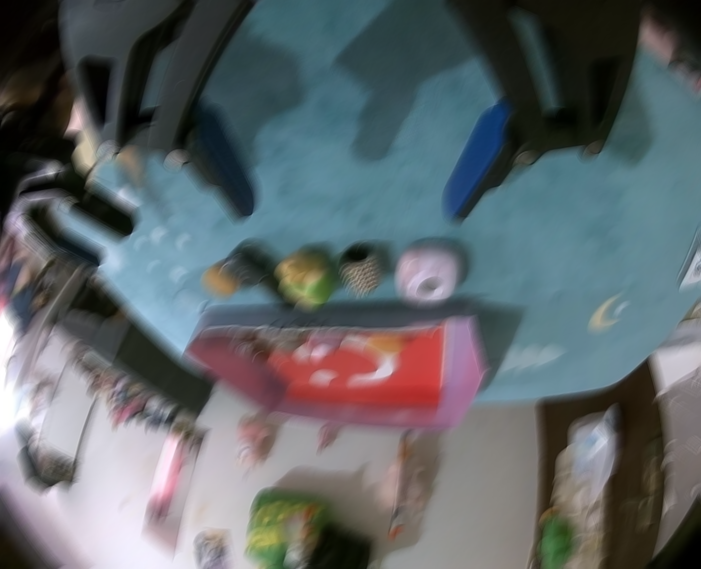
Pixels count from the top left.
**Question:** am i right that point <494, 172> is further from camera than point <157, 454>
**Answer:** No.

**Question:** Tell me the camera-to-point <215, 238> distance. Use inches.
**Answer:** Depth: 8.5 in.

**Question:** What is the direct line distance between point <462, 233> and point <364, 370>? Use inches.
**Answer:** It's about 9.7 in.

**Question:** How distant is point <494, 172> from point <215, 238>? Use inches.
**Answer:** Around 8.7 in.

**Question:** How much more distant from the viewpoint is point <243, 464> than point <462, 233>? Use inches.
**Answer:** Looks like 35.7 in.

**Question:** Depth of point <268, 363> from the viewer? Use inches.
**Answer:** Somewhere near 15.4 in.

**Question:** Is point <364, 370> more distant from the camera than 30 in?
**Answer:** No.

